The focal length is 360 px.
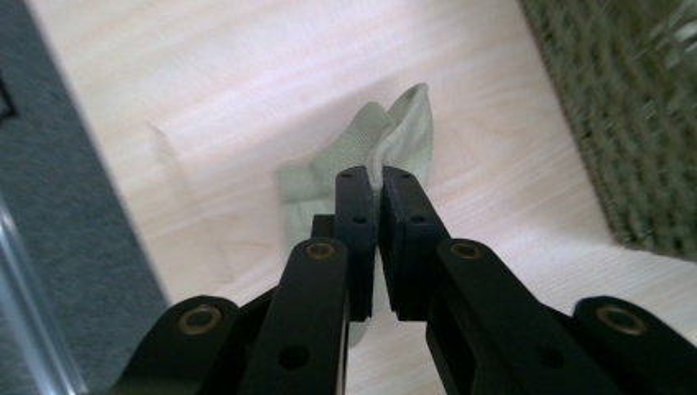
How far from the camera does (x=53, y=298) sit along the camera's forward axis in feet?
2.716

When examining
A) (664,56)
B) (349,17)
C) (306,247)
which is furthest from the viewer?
(349,17)

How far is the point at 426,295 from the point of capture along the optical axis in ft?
0.285

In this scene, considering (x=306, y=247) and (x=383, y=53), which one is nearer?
(x=306, y=247)

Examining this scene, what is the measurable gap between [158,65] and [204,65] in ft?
0.078

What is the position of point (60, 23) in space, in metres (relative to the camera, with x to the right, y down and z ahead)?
(-0.147, -0.088, 0.180)

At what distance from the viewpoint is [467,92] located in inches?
7.15

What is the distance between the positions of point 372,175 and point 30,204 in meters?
1.015

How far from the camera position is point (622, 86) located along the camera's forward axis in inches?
5.61

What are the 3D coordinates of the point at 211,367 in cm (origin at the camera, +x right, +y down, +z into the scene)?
(-2.0, 2.4, 5.1)

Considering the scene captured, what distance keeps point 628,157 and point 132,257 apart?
3.043ft

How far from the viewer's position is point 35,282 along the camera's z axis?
2.706ft

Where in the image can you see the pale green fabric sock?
(370, 155)

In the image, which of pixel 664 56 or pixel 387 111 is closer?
pixel 664 56

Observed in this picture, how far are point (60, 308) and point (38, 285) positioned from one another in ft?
0.236

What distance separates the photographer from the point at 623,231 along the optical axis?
17.5 cm

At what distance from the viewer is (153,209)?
18.3 cm

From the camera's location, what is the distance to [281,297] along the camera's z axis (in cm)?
6.3
